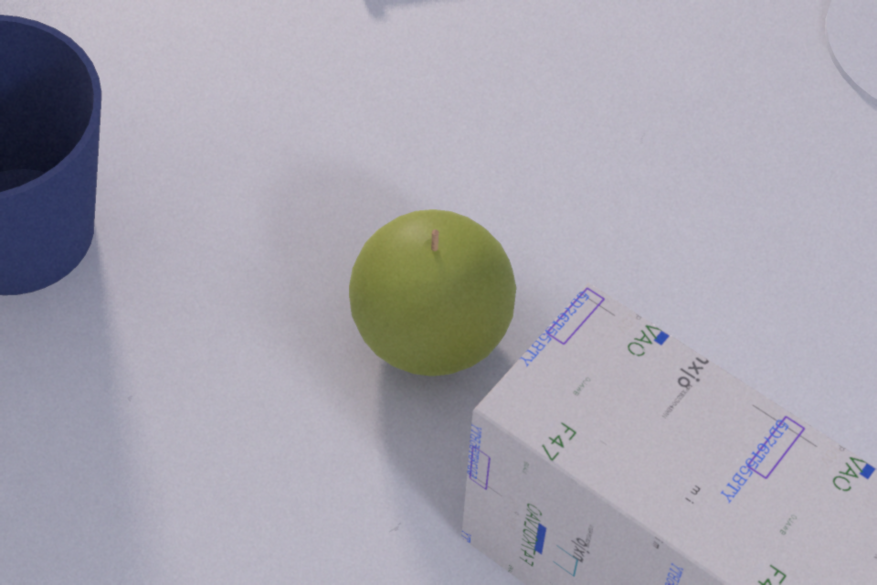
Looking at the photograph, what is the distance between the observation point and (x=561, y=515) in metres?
0.564

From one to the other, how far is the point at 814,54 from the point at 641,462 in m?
0.294

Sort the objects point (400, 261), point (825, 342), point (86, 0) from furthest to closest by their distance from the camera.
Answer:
point (86, 0) → point (825, 342) → point (400, 261)

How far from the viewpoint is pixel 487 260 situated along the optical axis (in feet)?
2.090

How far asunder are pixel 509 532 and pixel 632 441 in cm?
7.3

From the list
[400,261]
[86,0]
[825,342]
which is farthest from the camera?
[86,0]

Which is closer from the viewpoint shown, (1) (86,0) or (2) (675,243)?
(2) (675,243)

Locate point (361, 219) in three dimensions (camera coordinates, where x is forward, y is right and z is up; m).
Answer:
(0.712, -0.032, 0.030)

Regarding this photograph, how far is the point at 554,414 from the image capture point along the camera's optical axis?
55.3cm

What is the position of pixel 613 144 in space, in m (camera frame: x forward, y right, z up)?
(0.737, 0.075, 0.063)

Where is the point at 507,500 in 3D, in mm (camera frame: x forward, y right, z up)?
(584, 23, -70)

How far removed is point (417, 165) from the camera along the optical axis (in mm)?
728

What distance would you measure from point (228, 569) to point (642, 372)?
0.171 metres

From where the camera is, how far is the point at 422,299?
2.055ft

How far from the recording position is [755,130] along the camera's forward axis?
2.441 ft

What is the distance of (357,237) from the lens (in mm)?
707

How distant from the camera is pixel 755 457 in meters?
0.547

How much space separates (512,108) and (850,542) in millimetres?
283

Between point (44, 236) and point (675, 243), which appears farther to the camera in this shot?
point (675, 243)

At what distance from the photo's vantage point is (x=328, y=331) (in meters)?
0.681

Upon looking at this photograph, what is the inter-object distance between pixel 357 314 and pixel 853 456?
7.62 inches

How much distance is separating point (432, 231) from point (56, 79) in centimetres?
16.7
